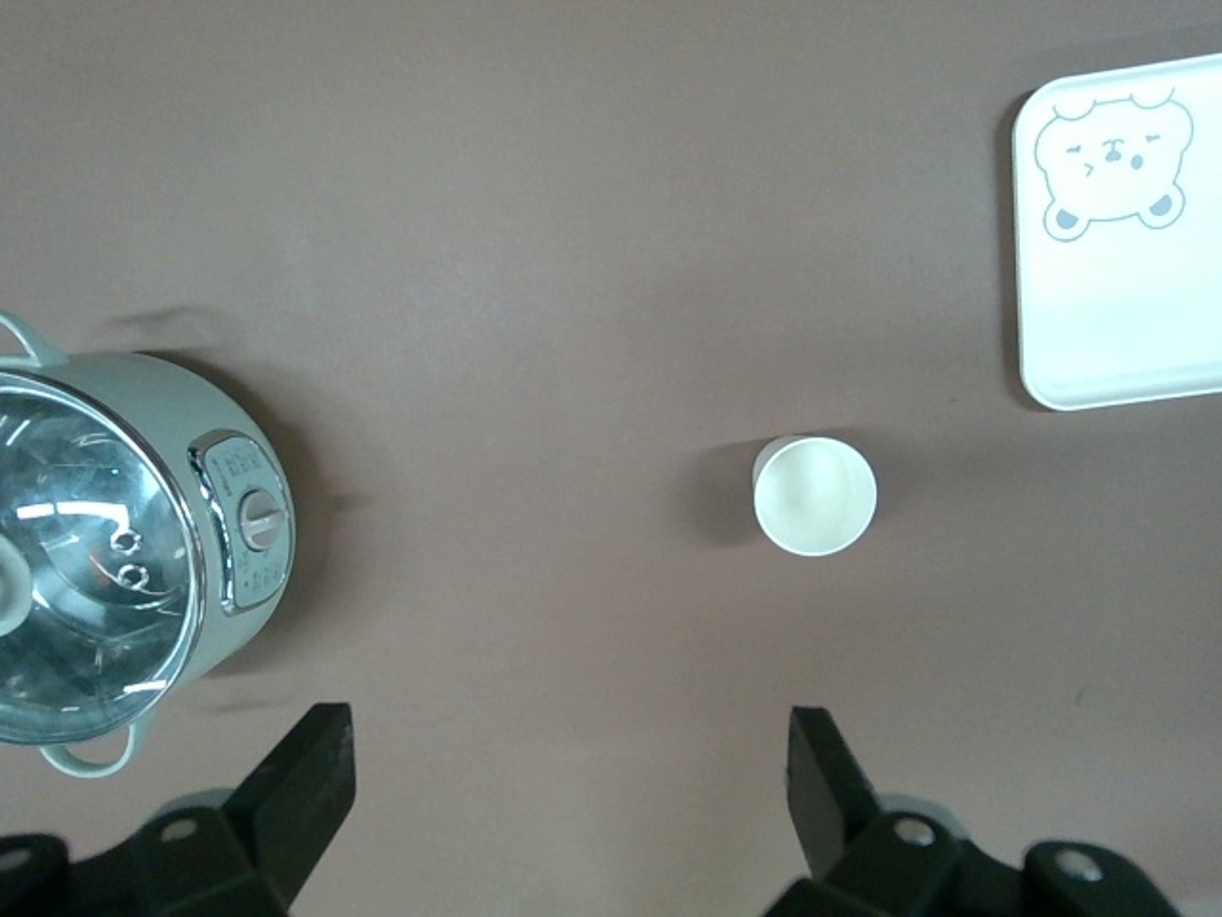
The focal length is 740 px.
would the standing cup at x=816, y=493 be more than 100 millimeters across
no
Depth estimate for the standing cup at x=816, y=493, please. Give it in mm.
About 502 millimeters.
